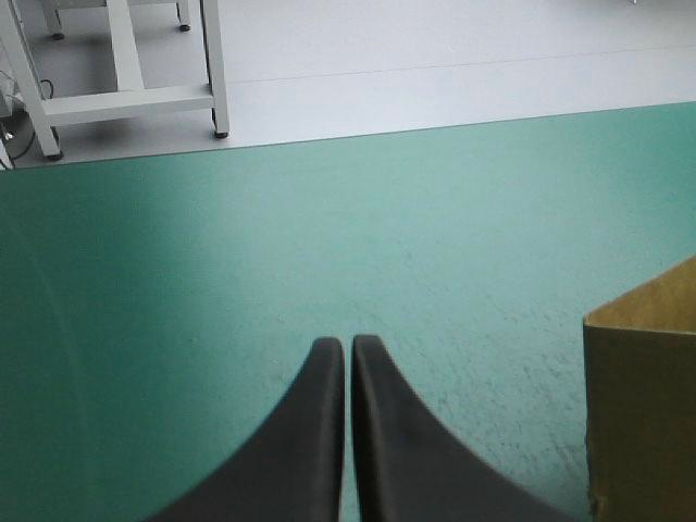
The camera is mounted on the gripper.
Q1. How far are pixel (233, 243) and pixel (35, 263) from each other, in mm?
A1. In the real scene, pixel (233, 243) and pixel (35, 263) are separated by 159 millimetres, point to point.

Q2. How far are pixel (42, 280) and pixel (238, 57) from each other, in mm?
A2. In the real scene, pixel (42, 280) and pixel (238, 57) are separated by 1774 millimetres, point to point.

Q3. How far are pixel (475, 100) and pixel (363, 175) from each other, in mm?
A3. In the real scene, pixel (475, 100) and pixel (363, 175) are separated by 1529 millimetres, point to point.

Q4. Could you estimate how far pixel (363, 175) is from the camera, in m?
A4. Pixel (363, 175) appears at a camera distance of 0.569 metres.

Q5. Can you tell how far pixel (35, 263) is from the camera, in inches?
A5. In this image, the depth of pixel (35, 263) is roughly 17.5 inches.

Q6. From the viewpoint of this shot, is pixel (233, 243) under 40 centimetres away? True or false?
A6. false

